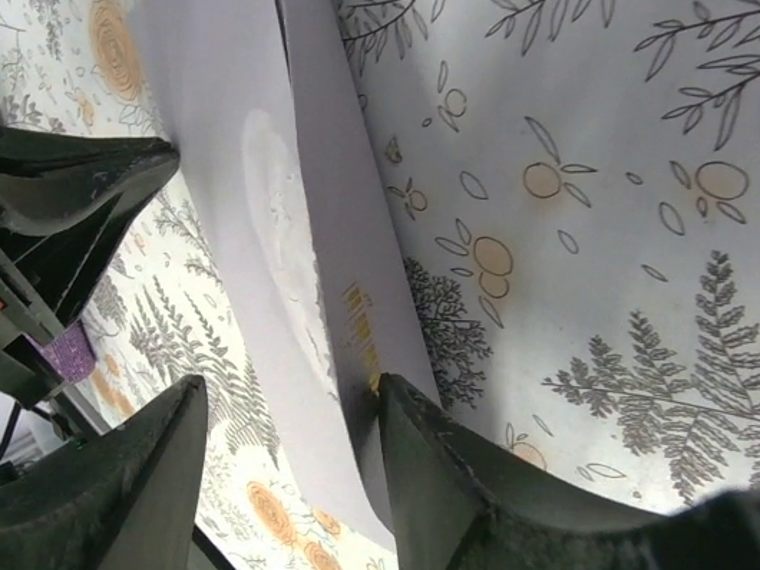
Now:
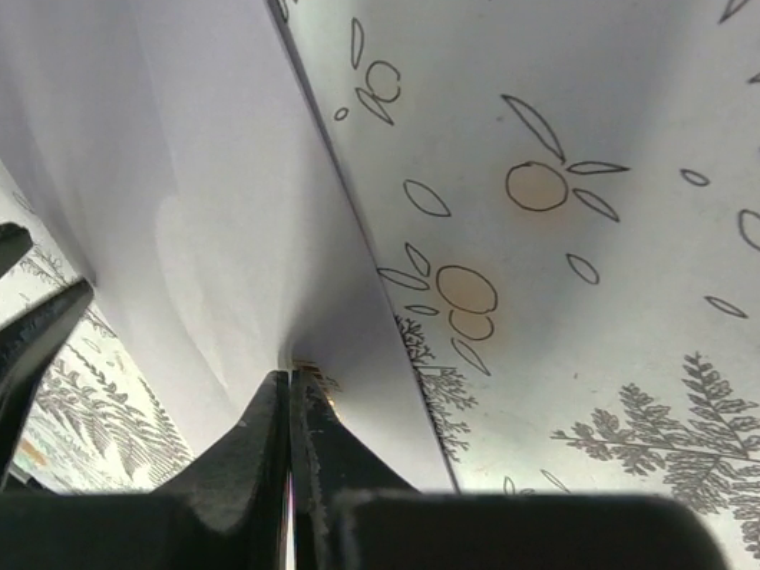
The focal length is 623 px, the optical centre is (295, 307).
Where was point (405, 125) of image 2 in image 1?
[465, 133]
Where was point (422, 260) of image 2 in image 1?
[466, 232]
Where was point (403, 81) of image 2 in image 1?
[468, 103]
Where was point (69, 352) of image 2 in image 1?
[189, 307]
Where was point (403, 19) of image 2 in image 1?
[472, 64]
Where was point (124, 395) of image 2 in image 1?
[224, 349]
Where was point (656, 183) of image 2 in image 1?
[612, 181]
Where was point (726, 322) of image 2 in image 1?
[654, 285]
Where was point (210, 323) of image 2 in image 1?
[308, 281]
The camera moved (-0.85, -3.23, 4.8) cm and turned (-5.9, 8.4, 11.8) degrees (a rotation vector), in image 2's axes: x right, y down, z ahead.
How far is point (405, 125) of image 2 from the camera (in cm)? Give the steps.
Same point in image 1: (465, 133)
Lens distortion: small
With the camera's turn undone = (465, 133) rotated by (5.9, -8.4, -11.8) degrees = (329, 45)
Parallax in y = 45 - 125 = -80 px
Pixels from centre = 45 - 307 = -262 px
Depth = (focal length × move down - pixels from centre × move ahead) / parallax = (623 × (-3.23) - (-262) × 4.8) / (-80) = (-2012.29 - (-1257.6)) / (-80) = -754.69 / (-80) = 9.4 cm
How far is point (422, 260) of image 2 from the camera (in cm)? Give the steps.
Same point in image 1: (466, 232)
Lens distortion: small
With the camera's turn undone = (466, 232) rotated by (5.9, -8.4, -11.8) degrees = (349, 145)
Parallax in y = 145 - 260 = -115 px
Pixels from centre = 145 - 307 = -162 px
Depth = (focal length × move down - pixels from centre × move ahead) / parallax = (623 × (-3.23) - (-162) × 4.8) / (-115) = (-2012.29 - (-777.6)) / (-115) = -1234.69 / (-115) = 10.7 cm
